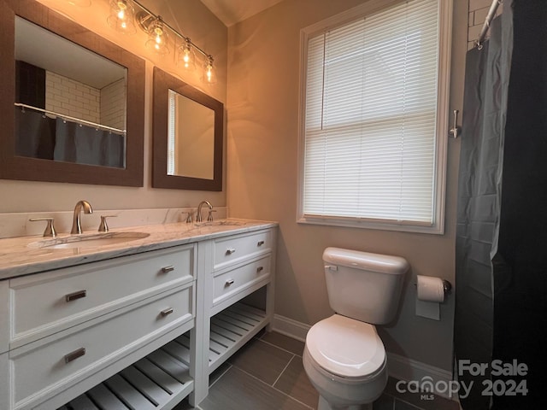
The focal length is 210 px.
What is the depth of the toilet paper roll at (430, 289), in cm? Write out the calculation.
Edges: (416, 289), (444, 289)
Real size: about 15.2 cm
Size in the image = 444 - 416 = 28 px
Depth = focal length * real size / size in the image = 210 * 15.2 / 28 = 114.0 cm
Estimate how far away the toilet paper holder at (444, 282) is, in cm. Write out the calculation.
Edges: (417, 280), (452, 289)
Real size: about 20.0 cm
Size in the image = sqrt((452 - 417)^2 + (289 - 280)^2) = 36 px
Depth = focal length * real size / size in the image = 210 * 20.0 / 36 = 116.7 cm
